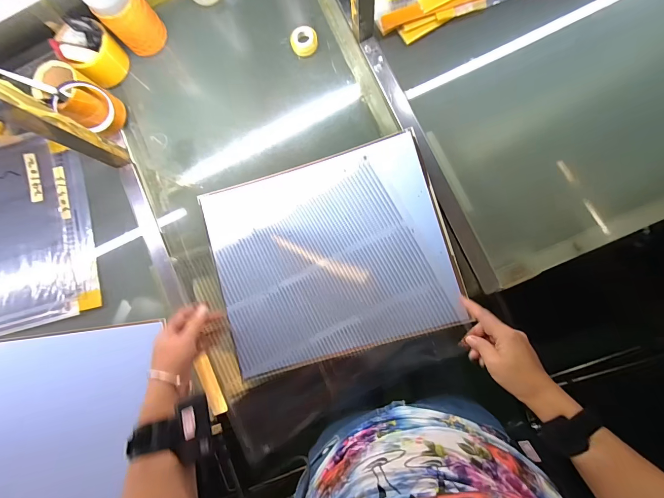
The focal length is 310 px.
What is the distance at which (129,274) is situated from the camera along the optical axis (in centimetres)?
56.4

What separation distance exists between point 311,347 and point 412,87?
0.699 meters

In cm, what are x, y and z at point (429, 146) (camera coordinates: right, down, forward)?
(16.7, -17.7, 52.7)

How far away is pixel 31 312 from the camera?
1.842ft

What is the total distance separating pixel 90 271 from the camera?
0.568 metres

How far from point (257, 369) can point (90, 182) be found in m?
0.475

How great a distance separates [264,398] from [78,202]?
0.705m

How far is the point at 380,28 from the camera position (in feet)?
1.795

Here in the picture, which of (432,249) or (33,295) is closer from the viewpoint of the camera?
(432,249)

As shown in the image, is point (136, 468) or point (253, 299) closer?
point (136, 468)

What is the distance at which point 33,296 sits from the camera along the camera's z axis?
1.836 feet

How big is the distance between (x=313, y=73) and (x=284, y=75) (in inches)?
2.22

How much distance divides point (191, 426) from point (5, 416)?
542 mm

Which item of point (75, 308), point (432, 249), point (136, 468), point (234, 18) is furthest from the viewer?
point (234, 18)

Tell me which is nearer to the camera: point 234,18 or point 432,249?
point 432,249

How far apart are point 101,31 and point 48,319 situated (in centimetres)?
53.0

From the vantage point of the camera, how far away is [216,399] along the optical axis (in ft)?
1.719

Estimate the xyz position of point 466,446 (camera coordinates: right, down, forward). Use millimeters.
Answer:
(141, 206, 320)

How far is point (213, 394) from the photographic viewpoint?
523 mm

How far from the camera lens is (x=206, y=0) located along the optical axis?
1.910ft

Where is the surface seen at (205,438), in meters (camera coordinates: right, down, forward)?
(-0.143, 0.215, 0.347)

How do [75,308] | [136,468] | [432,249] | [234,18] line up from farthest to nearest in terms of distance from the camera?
[234,18] > [75,308] > [432,249] > [136,468]

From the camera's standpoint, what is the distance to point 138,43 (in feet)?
1.808
